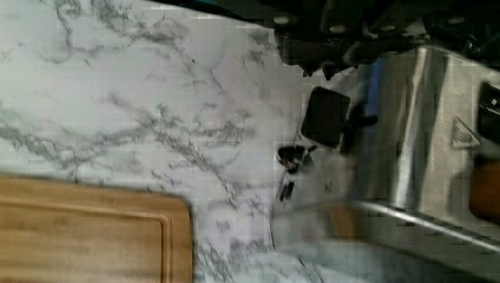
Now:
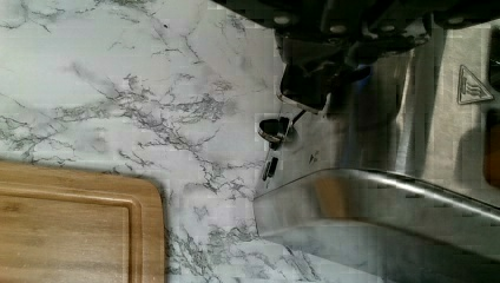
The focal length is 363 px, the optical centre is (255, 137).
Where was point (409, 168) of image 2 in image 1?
[409, 202]
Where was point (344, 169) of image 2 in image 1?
[355, 200]
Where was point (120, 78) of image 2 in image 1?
[153, 107]
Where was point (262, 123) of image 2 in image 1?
[280, 150]
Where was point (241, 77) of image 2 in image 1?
[259, 105]
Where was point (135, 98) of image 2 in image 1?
[166, 125]
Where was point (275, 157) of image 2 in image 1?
[291, 182]
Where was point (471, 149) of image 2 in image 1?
[459, 187]
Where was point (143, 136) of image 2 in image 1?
[172, 158]
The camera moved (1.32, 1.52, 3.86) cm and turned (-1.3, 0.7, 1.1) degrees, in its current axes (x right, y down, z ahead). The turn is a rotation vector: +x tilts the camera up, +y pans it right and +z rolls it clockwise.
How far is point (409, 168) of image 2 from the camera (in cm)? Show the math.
Match in image 1: (409, 202)
Lens distortion: small
With the camera's turn undone = (409, 202) rotated by (1.3, -0.7, -1.1) degrees = (404, 190)
Shift in y = 190 - 168 = 22 px
Pixels from centre = 190 - 137 = 53 px
Depth = (focal length · move down - pixels from centre · move ahead) / shift = (363 · 1.52 - 53 · 3.86) / 22 = (551.76 - 204.58) / 22 = 347.18 / 22 = 15.8 cm
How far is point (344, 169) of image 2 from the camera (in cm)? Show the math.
Match in image 1: (355, 200)
Lens distortion: small
With the camera's turn undone = (355, 200) rotated by (1.3, -0.7, -1.1) degrees = (351, 189)
Shift in y = 189 - 169 = 20 px
Pixels from centre = 189 - 137 = 52 px
Depth = (focal length · move down - pixels from centre · move ahead) / shift = (363 · 1.52 - 52 · 3.86) / 20 = (551.76 - 200.72) / 20 = 351.04 / 20 = 17.6 cm
